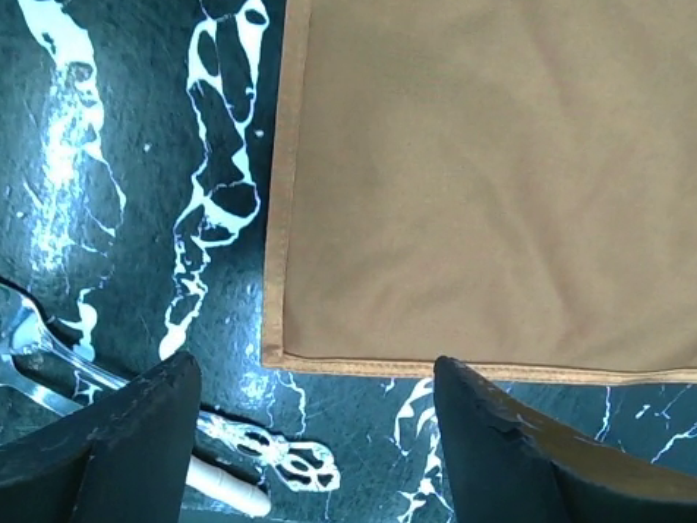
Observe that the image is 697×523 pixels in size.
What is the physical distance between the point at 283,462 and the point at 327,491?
27 millimetres

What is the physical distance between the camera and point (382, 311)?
0.235 metres

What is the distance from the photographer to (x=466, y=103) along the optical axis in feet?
0.719

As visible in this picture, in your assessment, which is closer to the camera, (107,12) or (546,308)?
(107,12)

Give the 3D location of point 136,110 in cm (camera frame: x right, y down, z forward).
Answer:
(-7.3, -5.2, 19.6)

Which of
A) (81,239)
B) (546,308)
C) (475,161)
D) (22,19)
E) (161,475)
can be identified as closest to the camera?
(161,475)

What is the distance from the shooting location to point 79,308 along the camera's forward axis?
0.209 meters

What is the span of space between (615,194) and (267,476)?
191mm

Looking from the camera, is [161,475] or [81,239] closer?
[161,475]

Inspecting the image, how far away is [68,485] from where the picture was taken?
7.0 cm

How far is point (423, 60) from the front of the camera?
0.695 ft

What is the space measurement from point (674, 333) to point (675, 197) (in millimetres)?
65

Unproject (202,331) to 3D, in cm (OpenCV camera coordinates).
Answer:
(-5.7, 2.8, 22.2)

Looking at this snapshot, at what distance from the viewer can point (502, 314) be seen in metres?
0.247

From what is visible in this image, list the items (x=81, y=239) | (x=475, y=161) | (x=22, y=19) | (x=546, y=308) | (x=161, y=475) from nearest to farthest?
(x=161, y=475) < (x=22, y=19) < (x=81, y=239) < (x=475, y=161) < (x=546, y=308)

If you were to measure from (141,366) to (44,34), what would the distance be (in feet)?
0.399

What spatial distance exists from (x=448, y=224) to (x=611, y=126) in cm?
7.6

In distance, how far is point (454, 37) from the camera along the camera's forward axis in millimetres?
212

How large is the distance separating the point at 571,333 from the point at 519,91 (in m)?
0.108

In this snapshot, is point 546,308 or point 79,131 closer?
point 79,131

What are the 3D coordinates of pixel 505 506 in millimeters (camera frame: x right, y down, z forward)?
(26, 40, 91)

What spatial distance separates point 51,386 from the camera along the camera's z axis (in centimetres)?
21.4

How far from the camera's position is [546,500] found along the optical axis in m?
0.075
